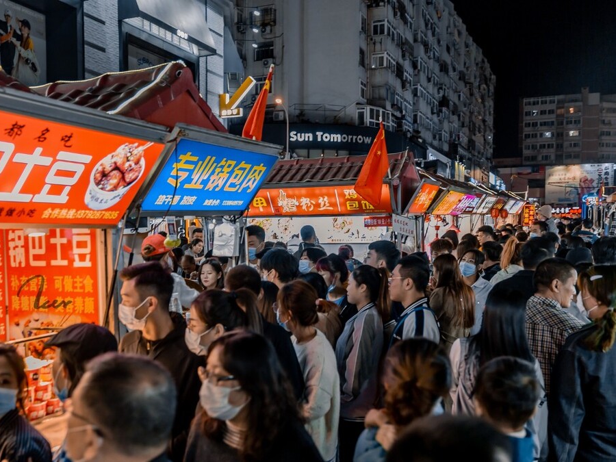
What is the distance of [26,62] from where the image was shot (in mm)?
9529

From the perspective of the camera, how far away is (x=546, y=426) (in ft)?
12.6

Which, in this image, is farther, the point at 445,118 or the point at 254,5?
the point at 445,118

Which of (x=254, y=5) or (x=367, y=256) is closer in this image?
(x=367, y=256)

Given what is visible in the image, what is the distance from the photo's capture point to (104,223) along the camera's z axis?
4.89 m

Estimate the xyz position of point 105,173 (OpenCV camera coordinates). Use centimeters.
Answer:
(-168, -48, 453)

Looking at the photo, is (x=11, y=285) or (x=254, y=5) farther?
(x=254, y=5)

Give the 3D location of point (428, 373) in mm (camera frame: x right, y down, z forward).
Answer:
(569, 670, 2569)

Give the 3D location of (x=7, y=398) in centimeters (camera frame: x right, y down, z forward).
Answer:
(-146, 81, 264)

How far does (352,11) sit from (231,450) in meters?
37.5

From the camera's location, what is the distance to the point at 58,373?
3.33 meters

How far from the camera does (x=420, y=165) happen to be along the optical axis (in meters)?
28.8

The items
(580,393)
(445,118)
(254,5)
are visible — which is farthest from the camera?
(445,118)

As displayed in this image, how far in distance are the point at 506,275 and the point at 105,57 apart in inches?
327

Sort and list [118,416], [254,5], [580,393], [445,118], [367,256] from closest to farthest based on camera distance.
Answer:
1. [118,416]
2. [580,393]
3. [367,256]
4. [254,5]
5. [445,118]

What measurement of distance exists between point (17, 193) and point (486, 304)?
3.43 m

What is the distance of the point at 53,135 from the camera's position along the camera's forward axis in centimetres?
393

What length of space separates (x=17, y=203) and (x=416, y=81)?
4527 centimetres

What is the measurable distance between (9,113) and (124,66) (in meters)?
8.19

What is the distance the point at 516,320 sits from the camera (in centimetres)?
351

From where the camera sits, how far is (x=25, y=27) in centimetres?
941

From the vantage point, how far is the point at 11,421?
2637mm

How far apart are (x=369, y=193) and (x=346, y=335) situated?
493 centimetres
